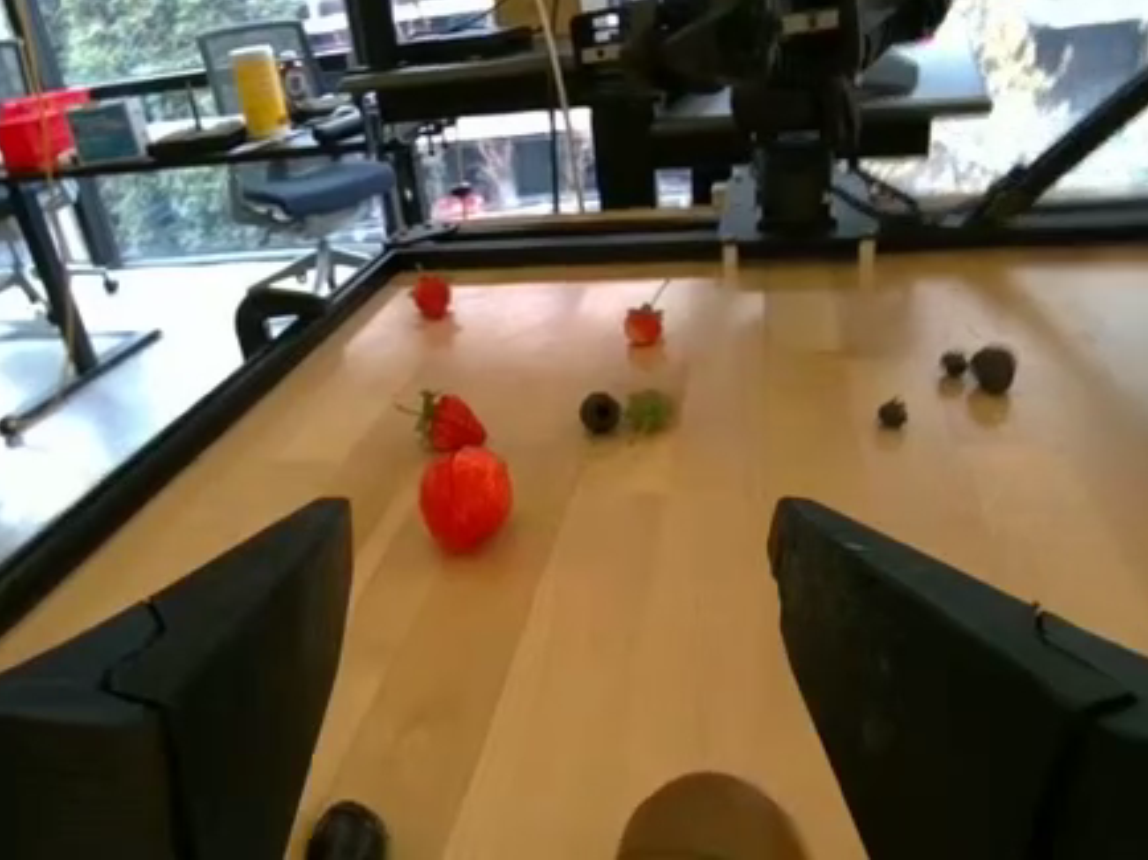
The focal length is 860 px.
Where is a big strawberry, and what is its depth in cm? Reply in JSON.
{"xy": [466, 477], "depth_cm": 40.0}
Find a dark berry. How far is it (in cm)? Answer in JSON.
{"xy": [601, 411], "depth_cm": 50.1}
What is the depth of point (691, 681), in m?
0.311
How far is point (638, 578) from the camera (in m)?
0.370
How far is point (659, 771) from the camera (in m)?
0.279
